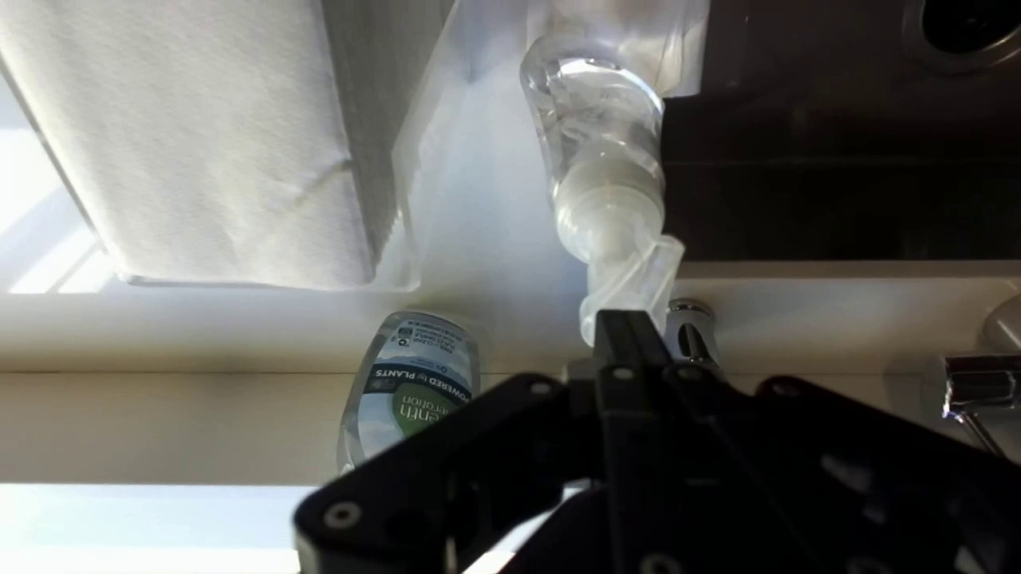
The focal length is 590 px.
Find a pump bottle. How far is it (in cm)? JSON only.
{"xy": [600, 151], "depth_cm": 22.8}
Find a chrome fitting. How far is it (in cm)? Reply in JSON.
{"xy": [691, 332], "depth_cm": 40.3}
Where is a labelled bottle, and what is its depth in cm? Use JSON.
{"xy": [419, 383], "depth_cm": 38.3}
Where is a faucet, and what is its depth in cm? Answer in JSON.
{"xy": [982, 383], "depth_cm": 36.6}
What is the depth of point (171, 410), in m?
0.457
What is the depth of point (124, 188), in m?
0.160
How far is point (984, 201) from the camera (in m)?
0.491
